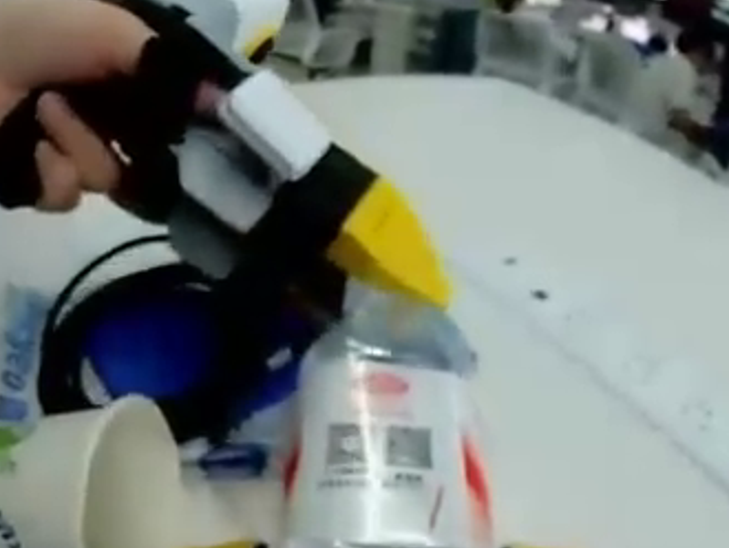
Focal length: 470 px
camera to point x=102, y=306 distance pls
19.3 cm.
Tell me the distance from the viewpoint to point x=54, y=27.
Roughly 10.7 cm from the viewpoint.
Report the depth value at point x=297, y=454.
The camera is 10.7 cm from point x=297, y=454.
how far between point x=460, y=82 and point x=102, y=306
It comes to 74.2 cm.
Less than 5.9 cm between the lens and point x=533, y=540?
no
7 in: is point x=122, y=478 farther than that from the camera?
no
